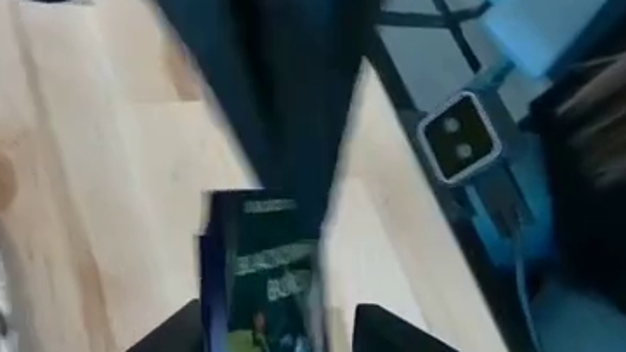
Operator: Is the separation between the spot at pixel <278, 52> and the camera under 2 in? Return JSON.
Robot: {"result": false}
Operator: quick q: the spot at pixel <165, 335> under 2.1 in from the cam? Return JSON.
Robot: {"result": false}
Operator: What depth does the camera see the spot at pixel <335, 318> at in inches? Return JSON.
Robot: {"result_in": 11.2}
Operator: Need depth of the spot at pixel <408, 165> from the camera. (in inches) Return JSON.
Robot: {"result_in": 14.6}
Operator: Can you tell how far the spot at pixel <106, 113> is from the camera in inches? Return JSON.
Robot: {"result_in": 10.7}
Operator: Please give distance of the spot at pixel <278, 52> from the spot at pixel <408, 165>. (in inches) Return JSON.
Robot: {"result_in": 10.6}
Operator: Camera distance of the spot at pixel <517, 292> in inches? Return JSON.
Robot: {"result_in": 13.6}
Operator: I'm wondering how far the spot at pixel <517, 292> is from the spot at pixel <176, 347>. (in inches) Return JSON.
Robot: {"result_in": 12.0}
